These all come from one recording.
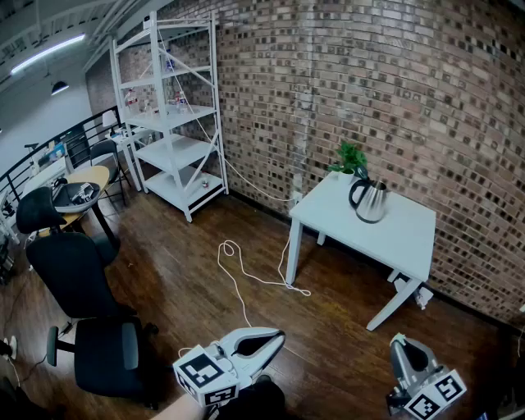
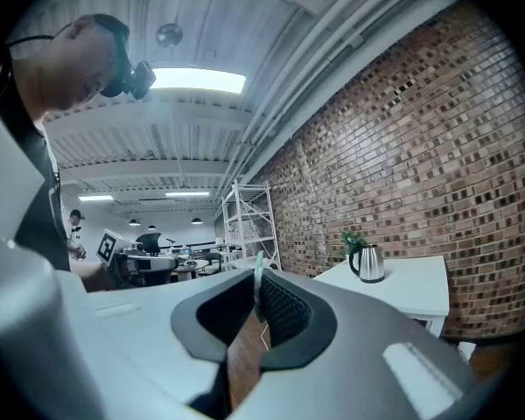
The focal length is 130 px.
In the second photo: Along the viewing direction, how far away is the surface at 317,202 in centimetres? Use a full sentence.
Relative to the camera, the surface at 317,202 sits at a depth of 144 centimetres.

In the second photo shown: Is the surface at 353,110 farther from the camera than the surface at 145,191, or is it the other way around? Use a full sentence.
Seen from the camera, of the surface at 353,110 and the surface at 145,191 the further one is the surface at 145,191.

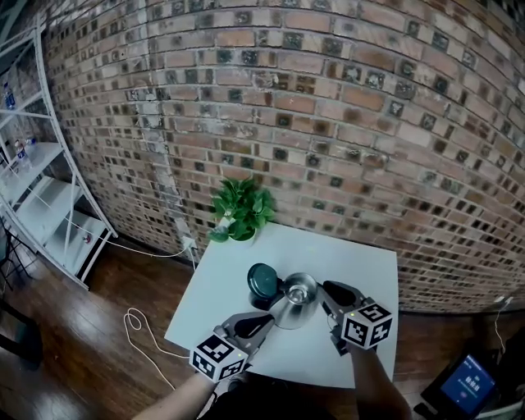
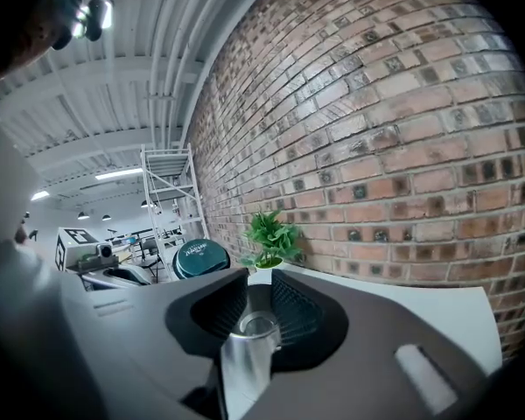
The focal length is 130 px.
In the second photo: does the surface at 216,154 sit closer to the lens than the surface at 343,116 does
nope

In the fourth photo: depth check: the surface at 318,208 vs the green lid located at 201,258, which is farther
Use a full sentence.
Comparing the surface at 318,208 with the green lid located at 201,258, the object at greater depth is the surface at 318,208.

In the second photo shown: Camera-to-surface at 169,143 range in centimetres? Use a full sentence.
The distance between the camera and the surface at 169,143 comes out to 215 centimetres.

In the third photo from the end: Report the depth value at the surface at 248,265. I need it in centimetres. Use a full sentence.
The range from the camera to the surface at 248,265 is 215 centimetres.

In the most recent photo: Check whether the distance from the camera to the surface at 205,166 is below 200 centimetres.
yep

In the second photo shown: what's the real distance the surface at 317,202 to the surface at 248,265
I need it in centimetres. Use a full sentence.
The distance from the surface at 317,202 to the surface at 248,265 is 151 centimetres.

